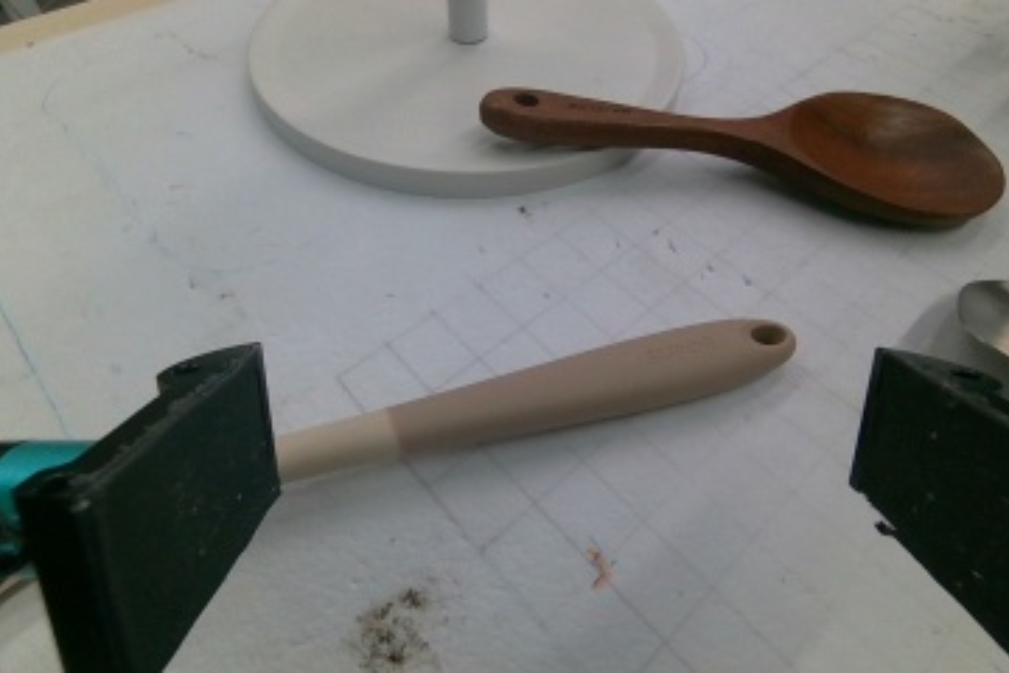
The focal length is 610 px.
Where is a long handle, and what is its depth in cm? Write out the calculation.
Pixel: (668, 368)
Endpoints: (529, 369), (543, 429)
Apparent span = √((543 − 529)² + (429 − 369)²) = 62 px
Physical span ≈ 1.8 cm
Depth = focal length × physical span ÷ apparent span = 610 × 1.8 ÷ 62 = 17.7 cm
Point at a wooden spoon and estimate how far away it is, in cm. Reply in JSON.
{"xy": [875, 150], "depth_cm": 25.7}
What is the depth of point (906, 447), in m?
0.087
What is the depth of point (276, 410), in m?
0.186
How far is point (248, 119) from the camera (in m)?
0.269
